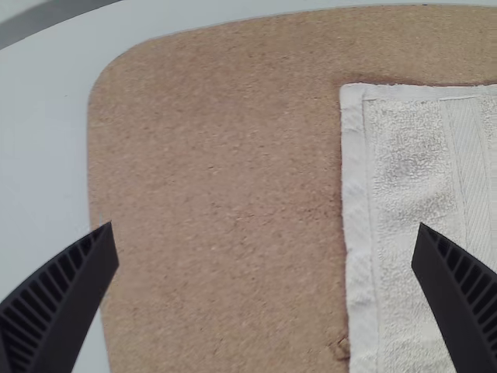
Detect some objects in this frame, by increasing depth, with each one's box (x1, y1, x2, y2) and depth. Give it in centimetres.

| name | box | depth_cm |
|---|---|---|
| white towel | [340, 84, 497, 373] | 21.3 |
| brown cork mat | [89, 6, 496, 373] | 21.7 |

